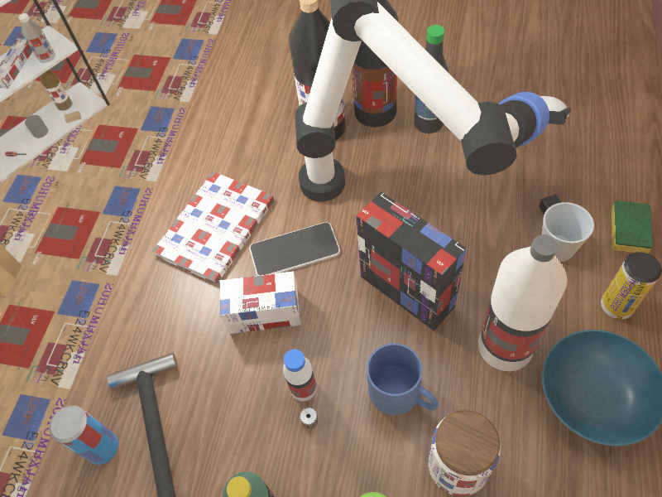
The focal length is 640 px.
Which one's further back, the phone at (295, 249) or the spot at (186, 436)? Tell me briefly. Probably the phone at (295, 249).
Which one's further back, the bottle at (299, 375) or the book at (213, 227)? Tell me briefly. Probably the book.
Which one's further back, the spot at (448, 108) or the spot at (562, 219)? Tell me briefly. Probably the spot at (562, 219).
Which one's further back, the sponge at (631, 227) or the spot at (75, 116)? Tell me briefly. Probably the spot at (75, 116).
